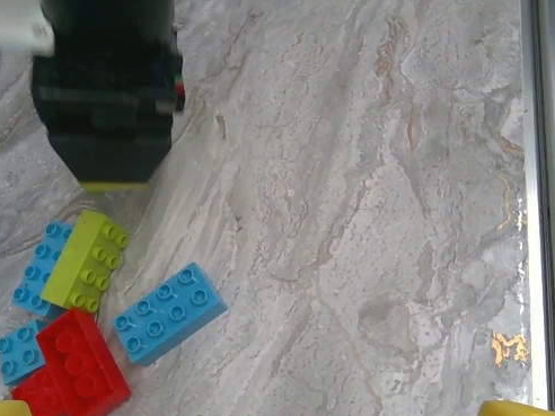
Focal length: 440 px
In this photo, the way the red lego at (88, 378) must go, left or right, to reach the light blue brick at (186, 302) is right.
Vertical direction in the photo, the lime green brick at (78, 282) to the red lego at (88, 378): down.
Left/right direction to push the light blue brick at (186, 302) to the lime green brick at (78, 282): left.
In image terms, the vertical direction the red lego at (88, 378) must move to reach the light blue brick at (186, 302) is up.
